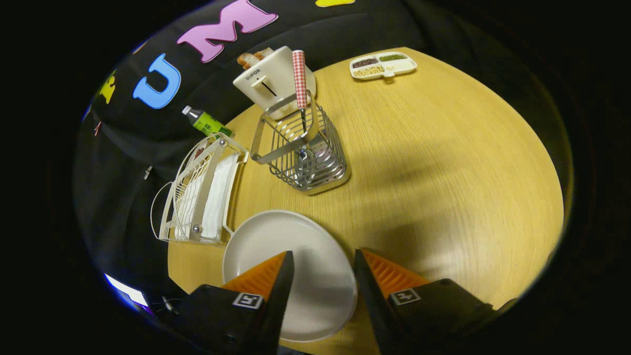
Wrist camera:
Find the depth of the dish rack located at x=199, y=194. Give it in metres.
0.242
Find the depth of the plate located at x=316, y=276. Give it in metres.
0.148
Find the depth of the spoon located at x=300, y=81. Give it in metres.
0.166
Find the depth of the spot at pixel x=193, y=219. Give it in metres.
0.214
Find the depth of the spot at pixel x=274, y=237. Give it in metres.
0.199
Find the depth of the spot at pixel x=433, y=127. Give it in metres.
0.170
